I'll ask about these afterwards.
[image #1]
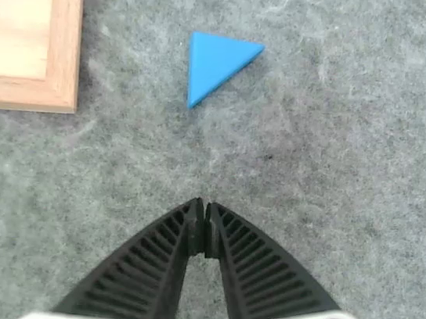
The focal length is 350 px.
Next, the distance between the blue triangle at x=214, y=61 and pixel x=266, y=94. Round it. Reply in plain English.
Around 0.03 m.
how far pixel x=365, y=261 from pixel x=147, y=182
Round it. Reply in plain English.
Close to 0.11 m.
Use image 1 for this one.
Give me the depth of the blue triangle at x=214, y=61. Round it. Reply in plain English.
It's roughly 0.16 m from the lens.
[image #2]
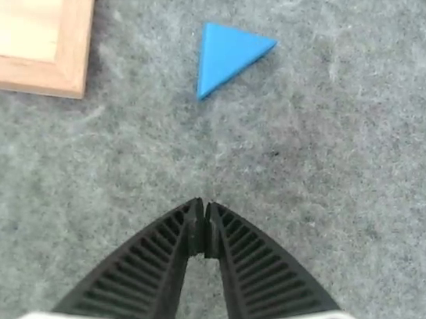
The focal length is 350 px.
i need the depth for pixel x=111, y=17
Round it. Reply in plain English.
The camera is 0.15 m from pixel x=111, y=17.
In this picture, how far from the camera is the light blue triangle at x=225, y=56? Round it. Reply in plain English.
0.16 m.
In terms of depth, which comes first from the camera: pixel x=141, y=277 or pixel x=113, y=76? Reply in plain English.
It's pixel x=141, y=277.
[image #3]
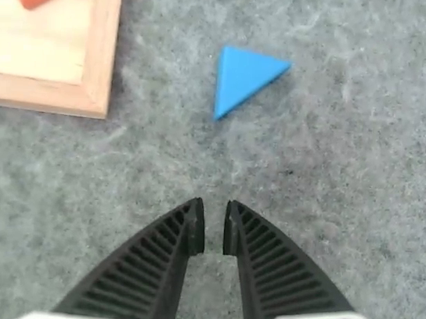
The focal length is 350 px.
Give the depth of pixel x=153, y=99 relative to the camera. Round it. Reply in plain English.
0.16 m.
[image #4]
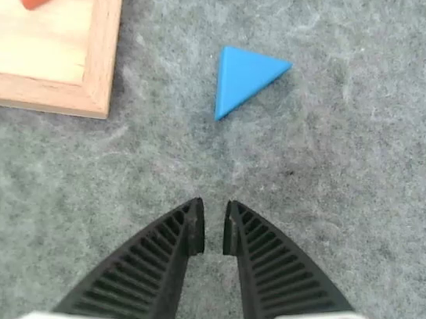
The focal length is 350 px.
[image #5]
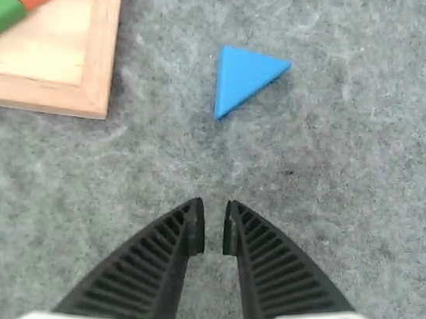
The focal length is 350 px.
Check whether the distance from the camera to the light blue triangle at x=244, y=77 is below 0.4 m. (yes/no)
yes
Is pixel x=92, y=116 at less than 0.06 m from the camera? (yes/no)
no
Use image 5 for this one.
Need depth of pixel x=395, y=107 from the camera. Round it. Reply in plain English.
Depth: 0.20 m.
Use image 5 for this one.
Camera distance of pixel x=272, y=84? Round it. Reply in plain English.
Roughly 0.18 m from the viewpoint.
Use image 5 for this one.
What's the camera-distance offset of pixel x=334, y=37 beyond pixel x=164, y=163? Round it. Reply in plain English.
Around 0.03 m deeper.
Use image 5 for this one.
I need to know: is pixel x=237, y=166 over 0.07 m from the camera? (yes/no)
yes
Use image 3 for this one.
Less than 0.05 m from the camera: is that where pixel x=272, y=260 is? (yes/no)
no
